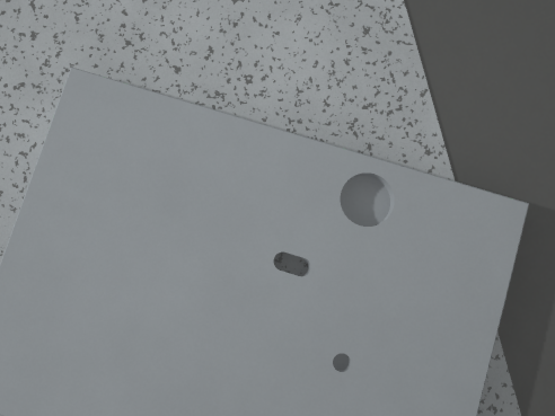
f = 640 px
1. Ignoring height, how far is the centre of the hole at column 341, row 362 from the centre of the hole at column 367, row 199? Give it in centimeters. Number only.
6.4
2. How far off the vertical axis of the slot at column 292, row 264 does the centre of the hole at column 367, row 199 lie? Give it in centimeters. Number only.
3.9
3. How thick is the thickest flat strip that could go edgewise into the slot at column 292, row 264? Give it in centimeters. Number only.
0.7
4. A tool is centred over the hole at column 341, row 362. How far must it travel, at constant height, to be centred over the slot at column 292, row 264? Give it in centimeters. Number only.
4.2
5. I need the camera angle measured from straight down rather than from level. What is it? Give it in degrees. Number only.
6
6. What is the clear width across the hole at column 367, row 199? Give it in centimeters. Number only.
2.2
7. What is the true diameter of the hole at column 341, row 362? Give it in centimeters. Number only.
0.7
